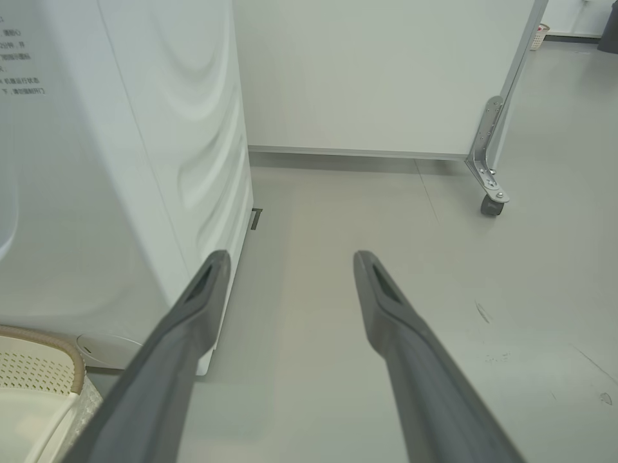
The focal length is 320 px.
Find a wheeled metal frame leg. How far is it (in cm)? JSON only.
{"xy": [495, 198], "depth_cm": 69.9}
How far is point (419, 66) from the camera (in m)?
0.683
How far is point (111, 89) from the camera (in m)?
0.215
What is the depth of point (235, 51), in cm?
55.8
